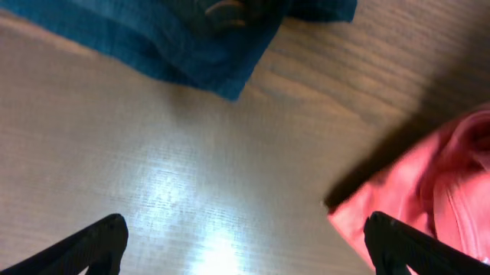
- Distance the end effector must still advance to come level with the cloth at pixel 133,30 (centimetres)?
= 11
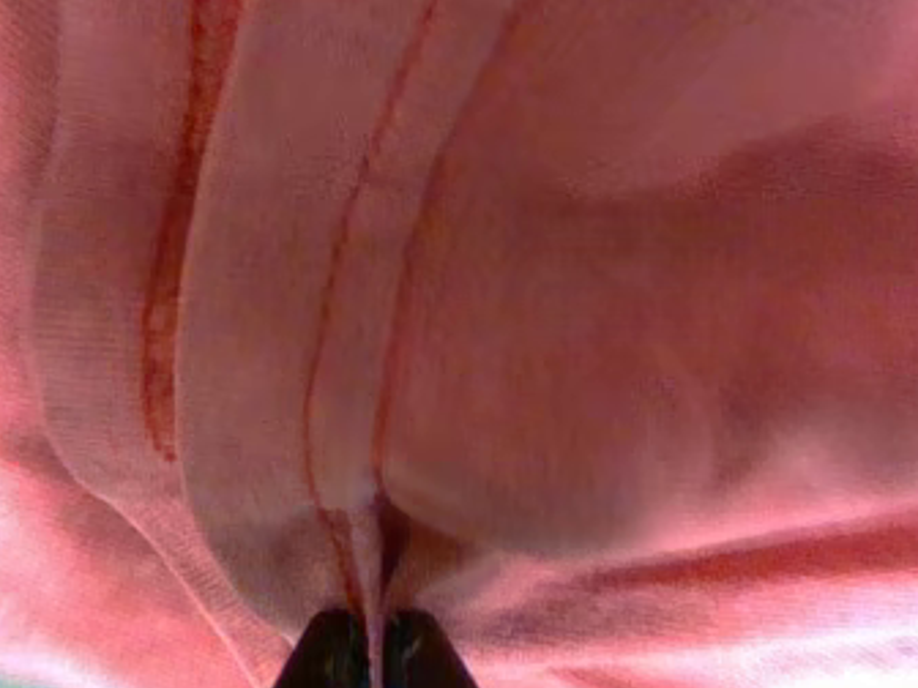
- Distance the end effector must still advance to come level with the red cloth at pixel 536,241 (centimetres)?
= 1
